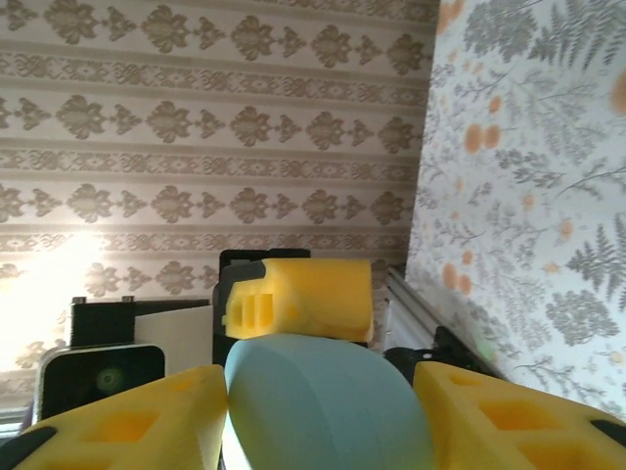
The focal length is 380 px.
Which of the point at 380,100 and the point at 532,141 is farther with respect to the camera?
the point at 380,100

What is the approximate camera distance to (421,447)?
2.90 inches

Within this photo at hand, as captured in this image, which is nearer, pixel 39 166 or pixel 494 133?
pixel 494 133

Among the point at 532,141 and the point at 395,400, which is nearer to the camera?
the point at 395,400

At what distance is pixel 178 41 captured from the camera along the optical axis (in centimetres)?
60.9

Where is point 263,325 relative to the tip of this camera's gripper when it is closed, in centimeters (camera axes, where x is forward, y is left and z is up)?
(2.3, 1.7, 0.8)

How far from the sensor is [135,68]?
608 mm

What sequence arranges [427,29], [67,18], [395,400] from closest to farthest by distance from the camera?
[395,400] < [67,18] < [427,29]

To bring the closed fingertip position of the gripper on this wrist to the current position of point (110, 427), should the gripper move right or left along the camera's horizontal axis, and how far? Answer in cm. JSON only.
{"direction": "left", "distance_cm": 3.9}

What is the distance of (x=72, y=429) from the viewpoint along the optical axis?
6.3 cm

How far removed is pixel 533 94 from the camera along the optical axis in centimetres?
41.3

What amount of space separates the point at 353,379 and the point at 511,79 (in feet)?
1.58

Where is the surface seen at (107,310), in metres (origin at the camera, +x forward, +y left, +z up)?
(0.151, 0.083, -0.030)

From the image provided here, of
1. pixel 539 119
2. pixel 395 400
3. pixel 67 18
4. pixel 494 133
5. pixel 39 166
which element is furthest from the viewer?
pixel 39 166

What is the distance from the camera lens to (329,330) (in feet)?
0.33

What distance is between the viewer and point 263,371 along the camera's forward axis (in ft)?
0.28

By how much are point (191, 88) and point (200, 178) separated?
15.1 cm

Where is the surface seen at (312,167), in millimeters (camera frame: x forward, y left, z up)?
(712, 6, 124)

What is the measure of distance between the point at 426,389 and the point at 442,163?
561 millimetres

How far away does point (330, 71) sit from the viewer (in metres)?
0.67

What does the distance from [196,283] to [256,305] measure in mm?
650

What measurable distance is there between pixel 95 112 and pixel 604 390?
75.3cm

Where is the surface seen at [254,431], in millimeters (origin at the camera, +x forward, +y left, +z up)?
(82, 13, -43)

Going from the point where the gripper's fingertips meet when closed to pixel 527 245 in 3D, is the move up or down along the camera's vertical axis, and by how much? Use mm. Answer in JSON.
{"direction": "up", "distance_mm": 24}

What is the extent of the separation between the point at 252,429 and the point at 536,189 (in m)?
0.42

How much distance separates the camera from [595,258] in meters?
0.34

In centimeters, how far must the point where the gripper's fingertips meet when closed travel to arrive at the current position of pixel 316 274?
2.8
